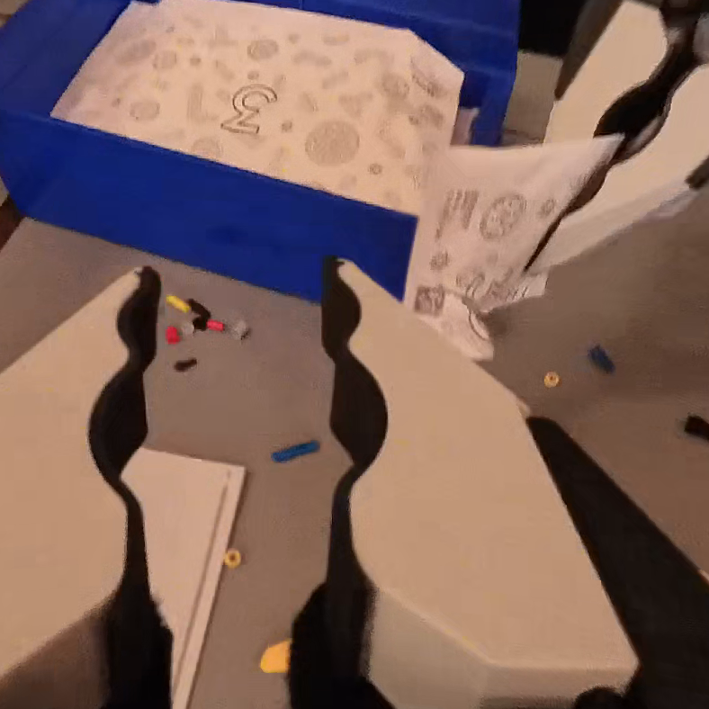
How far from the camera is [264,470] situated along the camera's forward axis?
0.377 metres

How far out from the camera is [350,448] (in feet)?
0.372

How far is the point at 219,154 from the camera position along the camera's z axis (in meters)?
0.432

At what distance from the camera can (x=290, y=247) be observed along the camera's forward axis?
1.306 ft

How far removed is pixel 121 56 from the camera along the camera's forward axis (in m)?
0.473

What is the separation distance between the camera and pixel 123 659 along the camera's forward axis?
7.1 cm

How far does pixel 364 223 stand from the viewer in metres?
0.360

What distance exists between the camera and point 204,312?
1.379ft

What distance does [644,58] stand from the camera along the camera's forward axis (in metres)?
0.276
